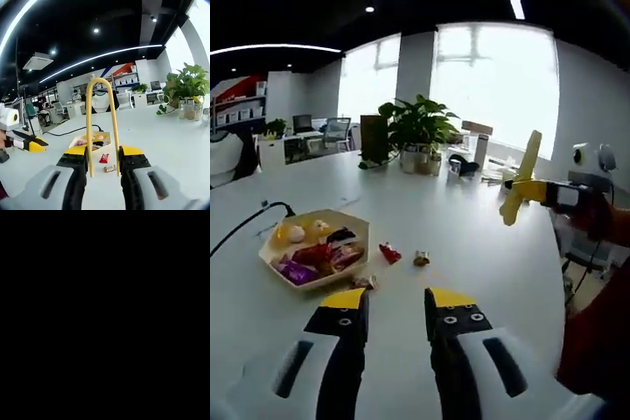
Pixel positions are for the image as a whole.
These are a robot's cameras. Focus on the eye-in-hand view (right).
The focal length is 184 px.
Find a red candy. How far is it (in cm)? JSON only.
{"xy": [390, 254], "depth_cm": 31.5}
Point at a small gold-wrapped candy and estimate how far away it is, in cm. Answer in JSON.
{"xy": [422, 259], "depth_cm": 30.8}
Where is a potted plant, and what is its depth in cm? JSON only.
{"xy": [415, 131], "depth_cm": 75.4}
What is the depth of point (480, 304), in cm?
23.4
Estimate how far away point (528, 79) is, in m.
1.372
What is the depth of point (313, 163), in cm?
88.2
